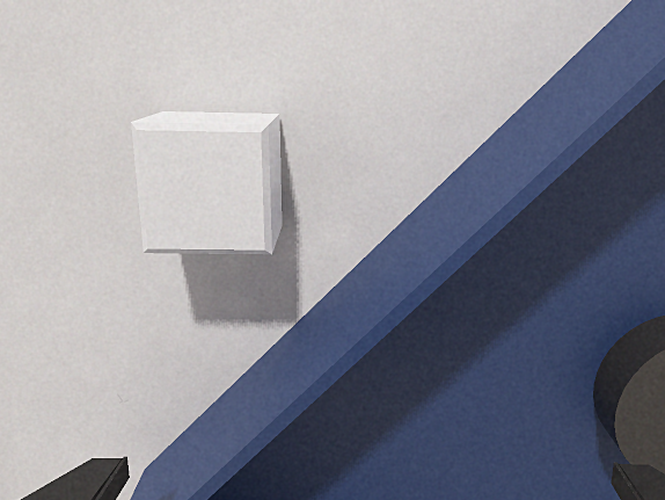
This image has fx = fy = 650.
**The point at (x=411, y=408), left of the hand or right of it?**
right

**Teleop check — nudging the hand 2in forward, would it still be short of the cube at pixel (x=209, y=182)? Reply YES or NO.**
NO

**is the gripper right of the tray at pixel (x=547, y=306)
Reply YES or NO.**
NO

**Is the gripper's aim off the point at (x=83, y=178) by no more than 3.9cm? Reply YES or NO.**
NO

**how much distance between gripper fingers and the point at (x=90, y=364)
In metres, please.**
approximately 0.100m

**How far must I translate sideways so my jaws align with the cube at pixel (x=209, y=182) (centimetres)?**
3.6cm to the left

